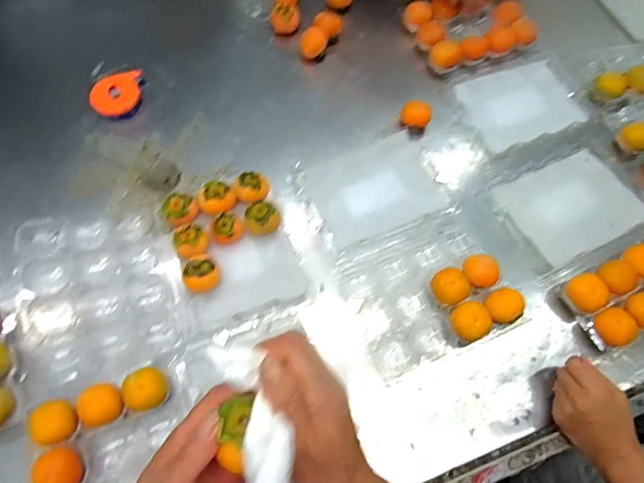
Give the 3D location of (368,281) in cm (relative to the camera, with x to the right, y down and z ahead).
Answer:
(6.7, 5.7, 62.2)

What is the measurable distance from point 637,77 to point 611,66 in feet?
0.157

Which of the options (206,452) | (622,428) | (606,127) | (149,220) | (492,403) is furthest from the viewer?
(606,127)

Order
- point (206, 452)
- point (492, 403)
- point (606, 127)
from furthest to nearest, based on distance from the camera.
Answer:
point (606, 127)
point (492, 403)
point (206, 452)

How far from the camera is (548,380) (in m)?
0.587

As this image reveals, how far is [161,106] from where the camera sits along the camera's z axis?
741 mm

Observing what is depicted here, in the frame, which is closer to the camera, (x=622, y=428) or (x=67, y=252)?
(x=622, y=428)

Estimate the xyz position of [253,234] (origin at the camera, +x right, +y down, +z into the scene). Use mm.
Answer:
(-101, -10, 640)

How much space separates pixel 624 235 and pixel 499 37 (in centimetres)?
40.8

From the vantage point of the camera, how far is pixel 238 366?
0.305m

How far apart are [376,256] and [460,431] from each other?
254 mm

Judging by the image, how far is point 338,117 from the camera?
74.6cm

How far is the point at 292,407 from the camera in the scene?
0.306 m

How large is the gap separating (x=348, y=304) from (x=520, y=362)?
24.7 centimetres

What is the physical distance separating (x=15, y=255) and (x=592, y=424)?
0.745 m

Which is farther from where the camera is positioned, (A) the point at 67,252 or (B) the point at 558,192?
(B) the point at 558,192

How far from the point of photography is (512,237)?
2.150 feet

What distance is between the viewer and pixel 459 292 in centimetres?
59.3

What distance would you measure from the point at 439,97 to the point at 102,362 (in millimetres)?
666

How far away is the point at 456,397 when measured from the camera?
1.880ft

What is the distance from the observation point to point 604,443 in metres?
0.495

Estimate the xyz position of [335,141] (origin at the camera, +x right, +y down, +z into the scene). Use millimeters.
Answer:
(22, -166, 726)
